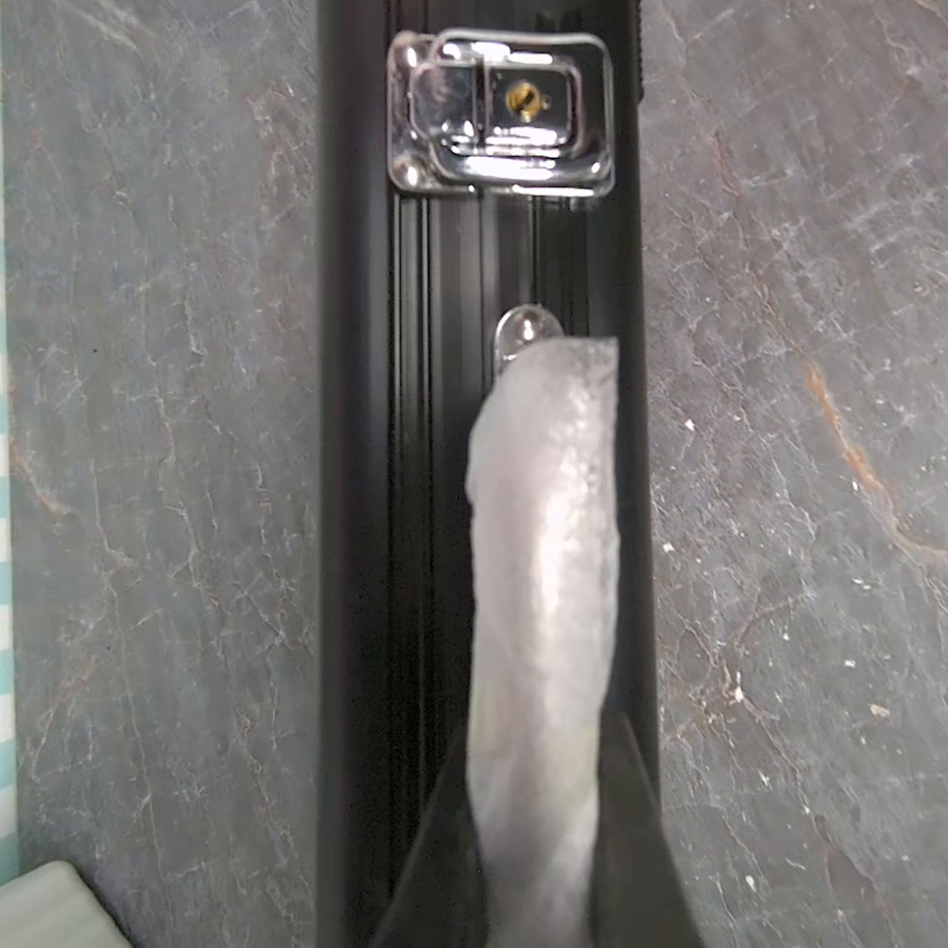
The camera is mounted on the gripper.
Prompt: The chrome latch near [498, 115] width? Roughly is fine. Say it as you would aloud.
Response: three centimetres

Prompt: Report the longest visible dimension of the chrome latch near [498, 115]. Roughly is fine. Say it as you would aloud.
Response: four centimetres

Prompt: depth from camera for the chrome latch near [498, 115]
Roughly is fine. Say it as you would aloud.
Response: twelve centimetres

